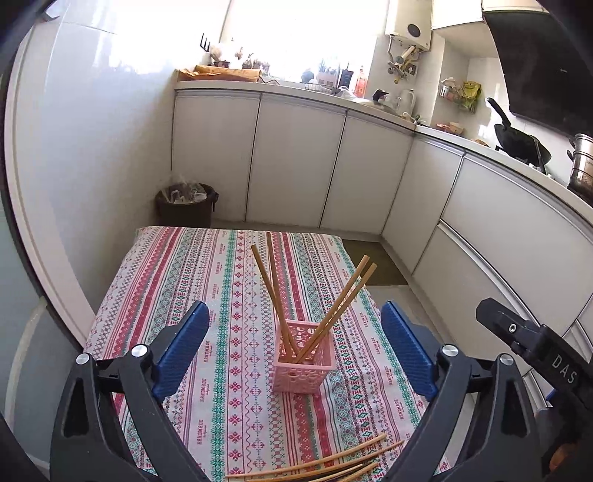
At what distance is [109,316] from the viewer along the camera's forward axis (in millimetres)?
306

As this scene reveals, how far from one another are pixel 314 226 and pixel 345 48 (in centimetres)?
133.4

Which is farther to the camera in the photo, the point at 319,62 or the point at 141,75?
the point at 319,62

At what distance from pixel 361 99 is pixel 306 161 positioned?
52.7cm

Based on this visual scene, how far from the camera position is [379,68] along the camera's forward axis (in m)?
1.19

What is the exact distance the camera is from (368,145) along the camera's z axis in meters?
1.01

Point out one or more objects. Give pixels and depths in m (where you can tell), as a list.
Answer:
- water heater [407, 33]
- kettle [406, 99]: 1.226 m
- lined rubbish bin [185, 207]: 0.787 m
- black wok [519, 142]
- pink basket [302, 365]
- cluttered counter [370, 101]: 1.022 m

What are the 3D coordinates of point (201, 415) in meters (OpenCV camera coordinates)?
(-0.133, 0.242, 0.230)

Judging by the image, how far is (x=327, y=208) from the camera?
1.18 meters

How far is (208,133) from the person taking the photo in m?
0.88

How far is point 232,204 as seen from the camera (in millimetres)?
1091

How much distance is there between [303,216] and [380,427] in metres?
1.03

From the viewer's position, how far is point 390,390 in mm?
306

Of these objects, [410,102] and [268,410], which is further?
[410,102]

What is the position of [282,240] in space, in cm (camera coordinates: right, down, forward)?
(-3.8, -0.7, 63.6)

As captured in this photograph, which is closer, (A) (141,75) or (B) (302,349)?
(B) (302,349)

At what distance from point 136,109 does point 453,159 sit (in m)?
1.19

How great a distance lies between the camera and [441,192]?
0.83 m
